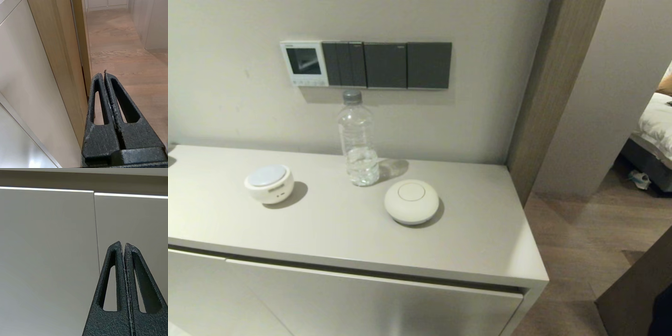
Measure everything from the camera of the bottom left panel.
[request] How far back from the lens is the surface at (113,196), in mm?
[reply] 265 millimeters.
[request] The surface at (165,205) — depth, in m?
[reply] 0.257 meters.
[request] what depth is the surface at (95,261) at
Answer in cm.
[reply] 35.6 centimeters.
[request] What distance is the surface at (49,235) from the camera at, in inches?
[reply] 13.2 inches.
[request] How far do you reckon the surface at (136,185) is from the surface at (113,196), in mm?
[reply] 34 millimeters.
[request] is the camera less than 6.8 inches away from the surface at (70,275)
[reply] No.
